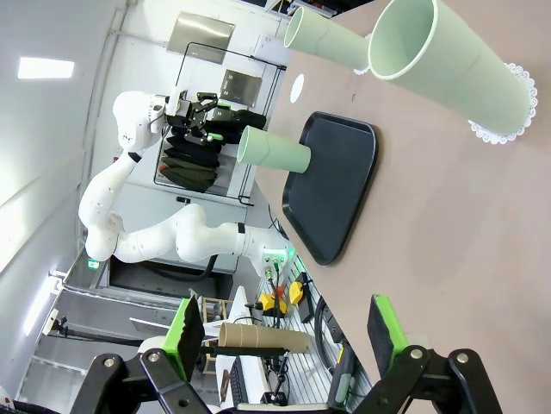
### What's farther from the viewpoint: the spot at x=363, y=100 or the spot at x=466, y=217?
the spot at x=363, y=100

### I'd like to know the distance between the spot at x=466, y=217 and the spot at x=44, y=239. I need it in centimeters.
365.6 cm

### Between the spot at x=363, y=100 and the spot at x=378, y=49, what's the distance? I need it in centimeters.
31.3 cm

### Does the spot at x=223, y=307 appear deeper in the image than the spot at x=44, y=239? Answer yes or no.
yes

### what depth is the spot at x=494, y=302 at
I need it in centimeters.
24.1 cm

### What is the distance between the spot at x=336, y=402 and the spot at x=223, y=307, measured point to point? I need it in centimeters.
330.1 cm

